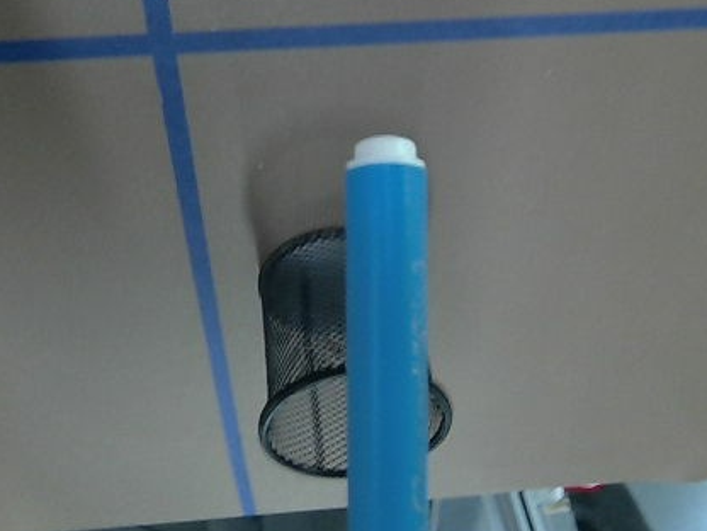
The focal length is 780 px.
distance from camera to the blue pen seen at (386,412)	14 cm.
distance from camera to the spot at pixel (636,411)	56 cm.
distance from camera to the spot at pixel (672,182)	41 cm.
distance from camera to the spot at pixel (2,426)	49 cm.
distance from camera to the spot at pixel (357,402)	14 cm.
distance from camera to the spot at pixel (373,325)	14 cm.
